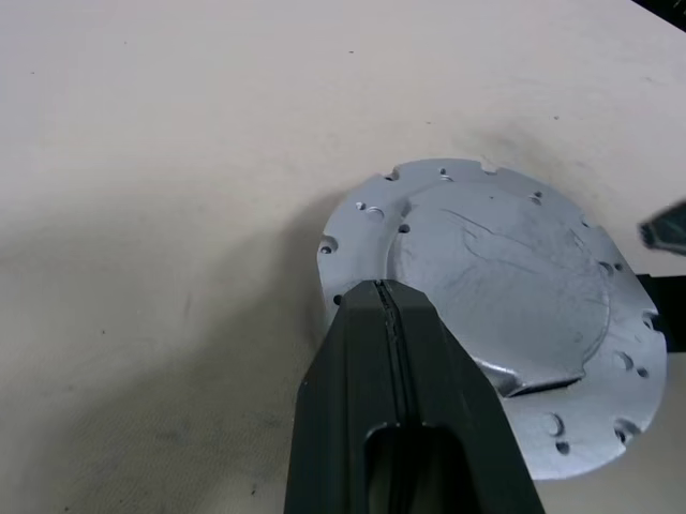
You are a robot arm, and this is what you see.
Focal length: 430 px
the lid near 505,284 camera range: 0.111 m
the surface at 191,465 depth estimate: 0.103 m
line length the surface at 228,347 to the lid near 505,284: 0.078 m
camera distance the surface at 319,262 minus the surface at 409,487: 0.049 m
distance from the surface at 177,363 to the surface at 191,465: 0.027 m
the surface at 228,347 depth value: 0.121 m
